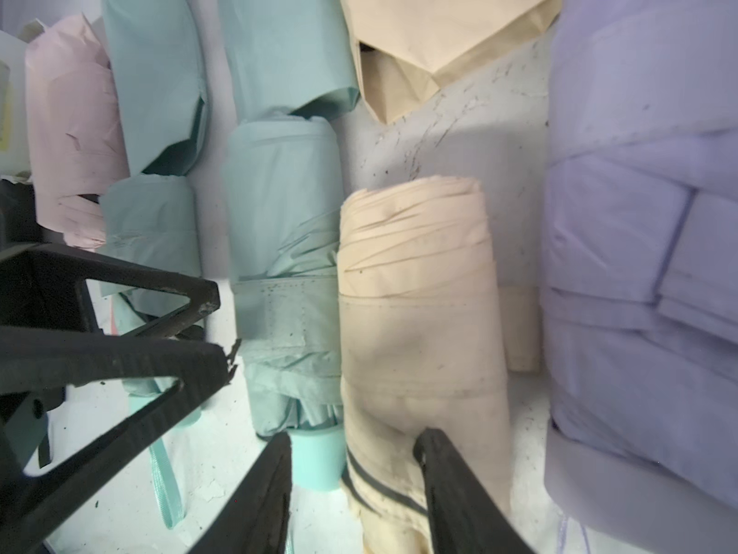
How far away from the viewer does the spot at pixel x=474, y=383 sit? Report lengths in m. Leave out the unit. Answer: 0.110
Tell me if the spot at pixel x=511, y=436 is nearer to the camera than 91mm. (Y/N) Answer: N
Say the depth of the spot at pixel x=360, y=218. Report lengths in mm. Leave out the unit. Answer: 121
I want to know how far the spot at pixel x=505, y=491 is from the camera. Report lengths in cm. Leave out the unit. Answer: 11.4
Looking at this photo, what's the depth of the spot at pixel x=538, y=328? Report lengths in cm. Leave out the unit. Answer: 12.4
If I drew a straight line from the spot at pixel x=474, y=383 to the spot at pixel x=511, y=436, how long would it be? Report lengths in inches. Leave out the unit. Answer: 1.5
